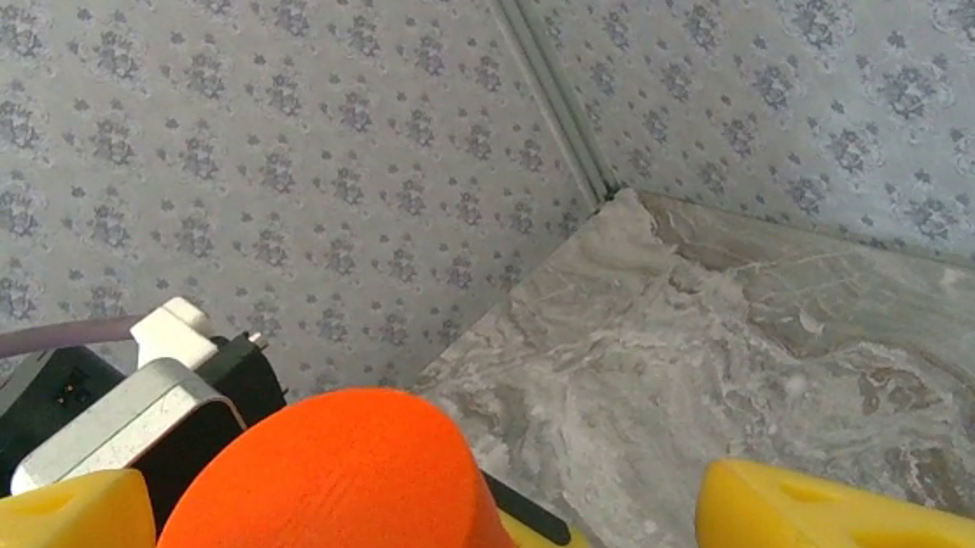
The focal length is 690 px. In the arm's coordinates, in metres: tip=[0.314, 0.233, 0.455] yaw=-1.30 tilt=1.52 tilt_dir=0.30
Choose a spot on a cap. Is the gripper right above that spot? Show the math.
Cap: at (328, 519)
Going straight down, the gripper lands at: (425, 498)
Offset right in the image: about -0.014 m
Offset up in the image: about 0.000 m
Image right, in the arm's axes = (cos(yaw), sin(yaw)) = (cos(-1.30), sin(-1.30)) = (0.267, -0.964)
Image up, in the arm's axes = (-sin(yaw), cos(yaw)) = (0.964, 0.267)
Move = offset right * image right + offset up * image up = -0.014 * (0.267, -0.964) + 0.000 * (0.964, 0.267) = (-0.004, 0.013) m
New position = tip + move = (0.314, 0.233) + (-0.004, 0.013) = (0.310, 0.246) m
Distance to move = sqrt((-0.004)^2 + 0.013^2) = 0.014 m
Lined up (within 0.02 m)? 0.014 < 0.02, so yes
